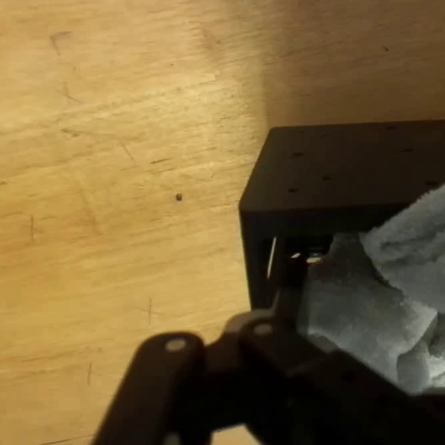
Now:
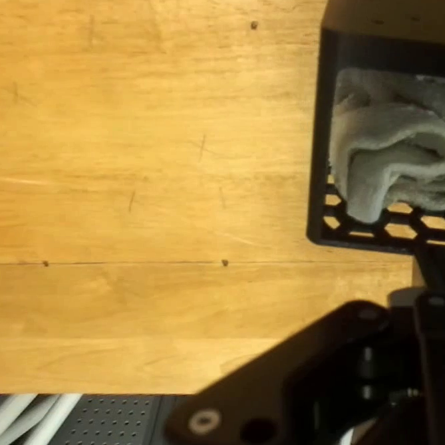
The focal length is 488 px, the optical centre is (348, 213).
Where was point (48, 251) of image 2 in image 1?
[12, 438]
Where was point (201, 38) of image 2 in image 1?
[132, 216]
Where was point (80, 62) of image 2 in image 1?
[25, 256]
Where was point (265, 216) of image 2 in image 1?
hidden
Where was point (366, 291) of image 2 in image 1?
hidden
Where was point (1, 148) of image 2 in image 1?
out of view
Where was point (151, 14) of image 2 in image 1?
[85, 204]
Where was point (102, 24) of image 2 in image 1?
[41, 220]
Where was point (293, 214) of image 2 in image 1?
hidden
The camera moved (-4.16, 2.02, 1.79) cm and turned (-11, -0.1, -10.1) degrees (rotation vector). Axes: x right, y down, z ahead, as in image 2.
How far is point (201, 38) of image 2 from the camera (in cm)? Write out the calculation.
In image 1: (132, 216)
Lens distortion: small
Corrected for the turn = (132, 216) rotated by (11, 0.1, 10.1) degrees = (139, 83)
Shift in x = 139 - 201 = -62 px
Pixels from centre = 139 - 348 = -209 px
Depth = (focal length * move right - pixels from centre * move ahead) / shift = (488 * (-4.16) - (-209) * 1.79) / (-62) = (-2030.08 - (-374.11)) / (-62) = -1655.97 / (-62) = 26.7 cm
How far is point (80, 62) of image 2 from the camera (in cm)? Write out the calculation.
In image 1: (25, 256)
Lens distortion: small
Corrected for the turn = (25, 256) rotated by (11, 0.1, 10.1) degrees = (28, 104)
Shift in x = 28 - 80 = -52 px
Pixels from centre = 28 - 348 = -320 px
Depth = (focal length * move right - pixels from centre * move ahead) / shift = (488 * (-4.16) - (-320) * 1.79) / (-52) = (-2030.08 - (-572.8)) / (-52) = -1457.28 / (-52) = 28.0 cm
